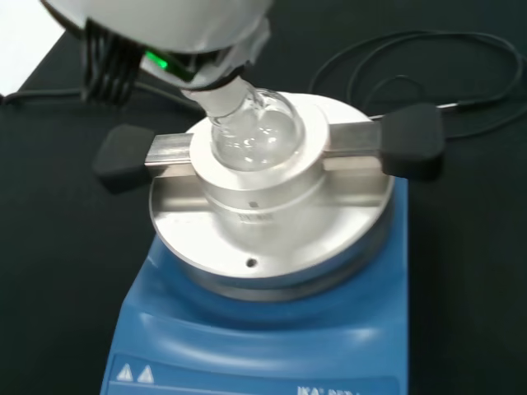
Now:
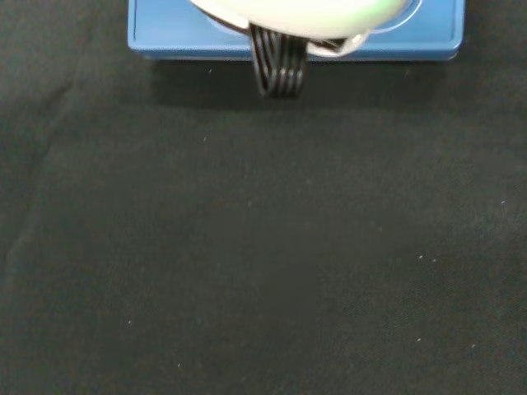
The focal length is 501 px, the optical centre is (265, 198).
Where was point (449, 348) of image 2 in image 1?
out of view
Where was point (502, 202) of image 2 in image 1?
out of view
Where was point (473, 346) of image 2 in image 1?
out of view
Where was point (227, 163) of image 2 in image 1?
out of view
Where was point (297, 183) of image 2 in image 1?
out of view
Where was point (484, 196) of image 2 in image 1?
out of view
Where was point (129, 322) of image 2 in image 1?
out of view
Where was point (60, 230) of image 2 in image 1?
out of view
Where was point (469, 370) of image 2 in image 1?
out of view
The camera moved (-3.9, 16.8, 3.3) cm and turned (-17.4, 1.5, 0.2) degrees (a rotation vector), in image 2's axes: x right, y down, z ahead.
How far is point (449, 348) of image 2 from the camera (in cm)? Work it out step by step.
Match in image 1: out of view, so can't triangulate
Depth: about 19.9 cm
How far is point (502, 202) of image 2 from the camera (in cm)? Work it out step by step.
Match in image 1: out of view, so can't triangulate
Depth: about 21.9 cm
